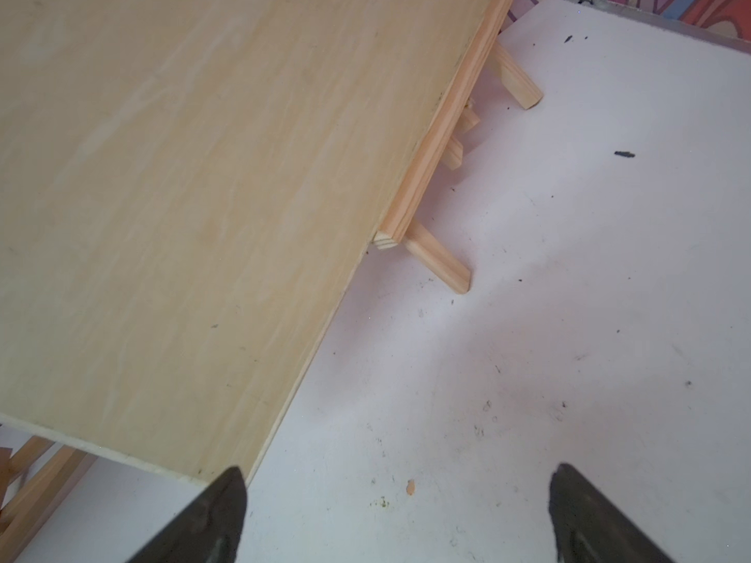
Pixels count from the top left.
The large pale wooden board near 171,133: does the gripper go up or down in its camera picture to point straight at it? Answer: up
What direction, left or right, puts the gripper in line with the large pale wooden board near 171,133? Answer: left
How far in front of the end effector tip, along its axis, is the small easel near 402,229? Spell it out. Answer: fourteen centimetres
